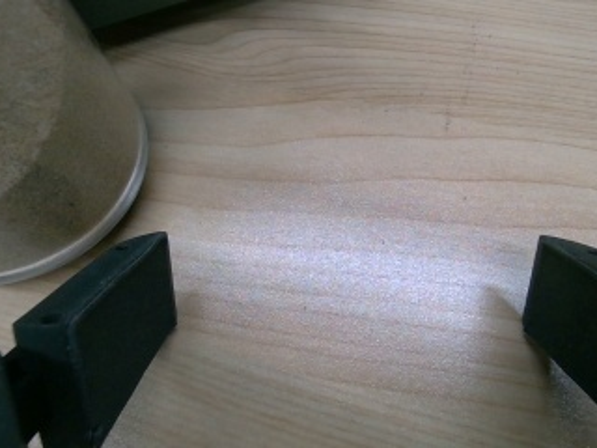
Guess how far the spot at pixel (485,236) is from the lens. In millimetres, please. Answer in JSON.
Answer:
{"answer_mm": 131}
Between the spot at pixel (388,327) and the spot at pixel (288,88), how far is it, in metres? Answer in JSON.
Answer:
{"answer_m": 0.099}
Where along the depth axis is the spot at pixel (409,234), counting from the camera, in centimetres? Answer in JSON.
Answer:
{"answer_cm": 13.2}
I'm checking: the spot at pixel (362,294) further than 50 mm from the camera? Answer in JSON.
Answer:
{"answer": true}
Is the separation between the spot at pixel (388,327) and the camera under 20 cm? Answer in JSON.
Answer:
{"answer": true}
